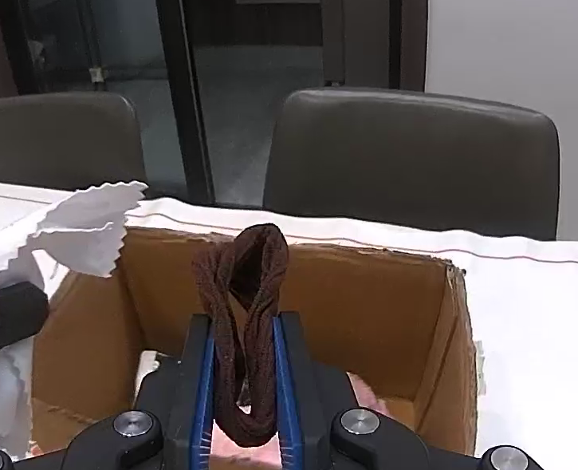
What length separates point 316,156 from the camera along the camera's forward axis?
0.60 m

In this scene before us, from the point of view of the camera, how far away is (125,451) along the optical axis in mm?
70

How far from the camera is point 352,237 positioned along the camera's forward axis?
539 millimetres

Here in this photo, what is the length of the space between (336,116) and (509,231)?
0.26 metres

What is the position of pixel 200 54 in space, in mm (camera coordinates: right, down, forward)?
(-632, -1309, 3370)

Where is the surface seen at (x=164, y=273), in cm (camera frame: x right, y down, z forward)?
(-8.6, 2.7, 33.3)

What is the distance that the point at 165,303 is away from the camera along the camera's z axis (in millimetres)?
351

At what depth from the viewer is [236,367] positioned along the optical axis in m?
0.11

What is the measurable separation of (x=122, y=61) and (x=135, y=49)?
0.241 ft

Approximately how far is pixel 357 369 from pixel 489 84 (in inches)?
43.10

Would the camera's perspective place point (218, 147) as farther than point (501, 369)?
Yes

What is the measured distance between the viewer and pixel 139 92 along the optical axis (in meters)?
1.61

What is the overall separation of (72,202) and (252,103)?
2585 mm

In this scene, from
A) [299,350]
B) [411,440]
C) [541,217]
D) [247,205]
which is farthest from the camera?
[247,205]

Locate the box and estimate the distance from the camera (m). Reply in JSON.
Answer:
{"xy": [363, 297], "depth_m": 0.311}

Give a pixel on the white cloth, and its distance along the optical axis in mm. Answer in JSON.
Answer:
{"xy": [76, 237], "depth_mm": 157}

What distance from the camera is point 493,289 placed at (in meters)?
0.47

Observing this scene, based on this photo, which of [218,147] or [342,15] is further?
[218,147]

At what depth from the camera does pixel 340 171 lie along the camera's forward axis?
23.73 inches
